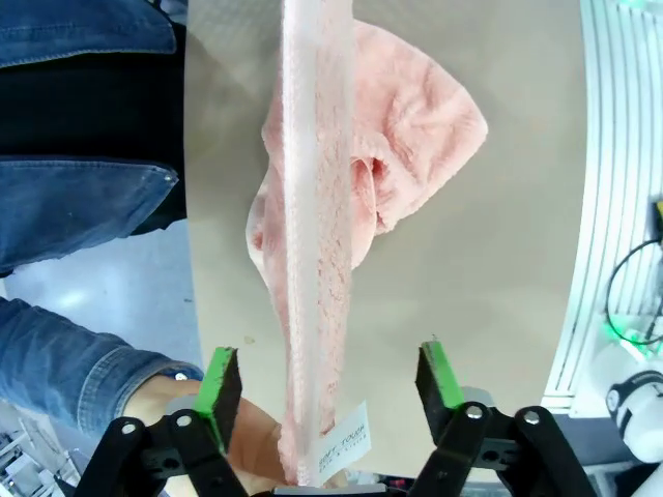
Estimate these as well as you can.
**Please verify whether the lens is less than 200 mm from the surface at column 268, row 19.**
No

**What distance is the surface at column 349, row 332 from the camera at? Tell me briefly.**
Depth: 562 mm.

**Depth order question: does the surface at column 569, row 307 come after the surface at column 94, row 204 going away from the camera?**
Yes

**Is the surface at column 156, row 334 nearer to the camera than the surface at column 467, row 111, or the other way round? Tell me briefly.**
Pretty sure it's the surface at column 467, row 111.

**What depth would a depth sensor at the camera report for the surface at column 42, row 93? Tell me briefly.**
Maybe 308 mm.

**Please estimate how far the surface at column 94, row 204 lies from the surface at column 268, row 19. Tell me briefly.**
Around 358 mm, point to point.

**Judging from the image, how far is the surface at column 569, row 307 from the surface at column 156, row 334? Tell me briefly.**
1894 mm

